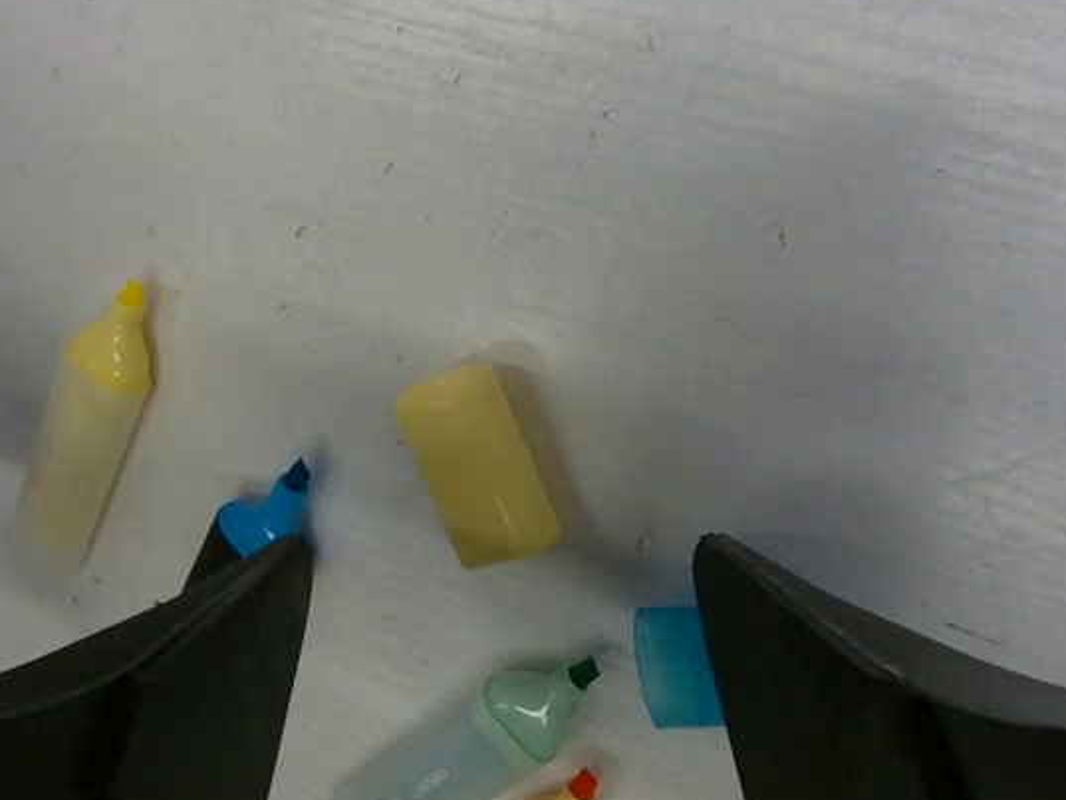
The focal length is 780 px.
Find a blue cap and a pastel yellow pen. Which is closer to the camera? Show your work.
Blue cap: pixel (675, 673), depth ≈ 15.5 cm
Pastel yellow pen: pixel (102, 386), depth ≈ 19.3 cm
Comparison: 15.5 < 19.3
Closer: blue cap
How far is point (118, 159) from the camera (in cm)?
18.7
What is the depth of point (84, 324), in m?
0.207
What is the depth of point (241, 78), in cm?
16.9
